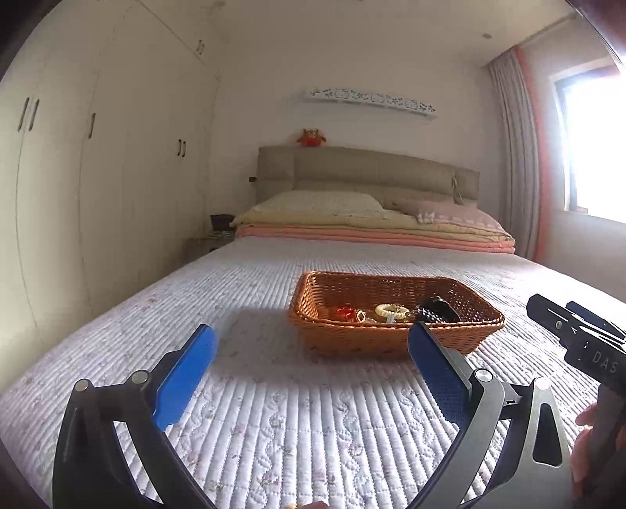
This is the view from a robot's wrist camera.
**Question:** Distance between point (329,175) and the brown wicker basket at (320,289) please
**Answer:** 148.0 centimeters

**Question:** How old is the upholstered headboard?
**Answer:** The photo can't tell us how old the headboard is.

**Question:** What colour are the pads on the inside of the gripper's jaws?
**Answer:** The pads on the gripper's jaws are blue.

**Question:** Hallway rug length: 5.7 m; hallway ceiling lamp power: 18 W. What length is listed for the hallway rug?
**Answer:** 5.7 m

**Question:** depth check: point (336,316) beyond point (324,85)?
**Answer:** no

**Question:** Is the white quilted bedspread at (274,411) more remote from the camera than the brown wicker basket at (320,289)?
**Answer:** no

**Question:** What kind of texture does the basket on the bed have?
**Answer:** The basket has a woven, wicker-like texture.

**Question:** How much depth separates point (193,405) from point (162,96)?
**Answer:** 87.2 centimeters

